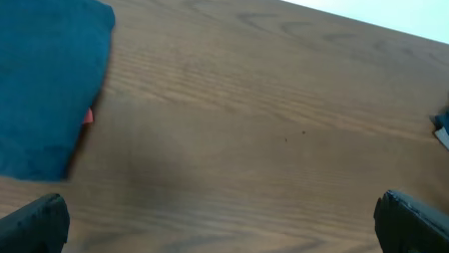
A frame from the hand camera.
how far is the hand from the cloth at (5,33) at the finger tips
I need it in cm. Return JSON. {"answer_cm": 37.6}
